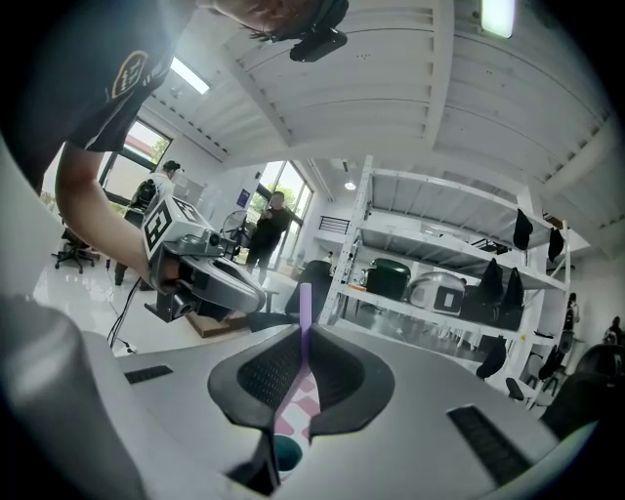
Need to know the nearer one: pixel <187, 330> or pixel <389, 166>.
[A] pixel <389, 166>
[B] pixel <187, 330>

[B]

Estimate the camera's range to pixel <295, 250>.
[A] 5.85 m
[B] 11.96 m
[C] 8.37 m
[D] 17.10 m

[A]

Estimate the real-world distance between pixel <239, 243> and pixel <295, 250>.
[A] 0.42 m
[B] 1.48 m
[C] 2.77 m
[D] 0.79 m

[C]

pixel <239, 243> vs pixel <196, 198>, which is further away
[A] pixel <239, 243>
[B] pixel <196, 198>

[A]

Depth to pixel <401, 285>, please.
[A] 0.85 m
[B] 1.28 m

[A]

